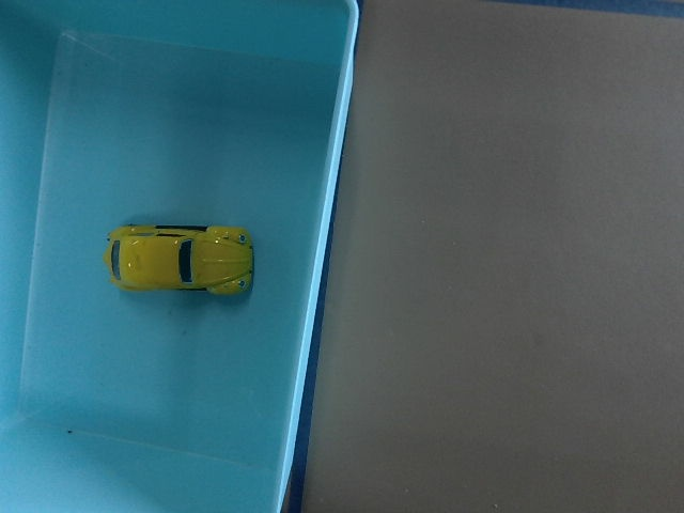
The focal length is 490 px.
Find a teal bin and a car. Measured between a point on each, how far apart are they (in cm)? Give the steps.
Teal bin: pixel (184, 111), depth ≈ 36.3 cm
Car: pixel (148, 257), depth ≈ 33.3 cm
Gap in the image plane ≈ 10.8 cm
Depth gap = 36.3 - 33.3 = 3.0 cm
Distance = sqrt(gap in the image plane^2 + depth gap^2) = sqrt(10.8^2 + 3.0^2) = 11.2 cm
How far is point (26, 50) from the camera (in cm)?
34.4
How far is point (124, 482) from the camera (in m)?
0.35
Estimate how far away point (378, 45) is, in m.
0.35
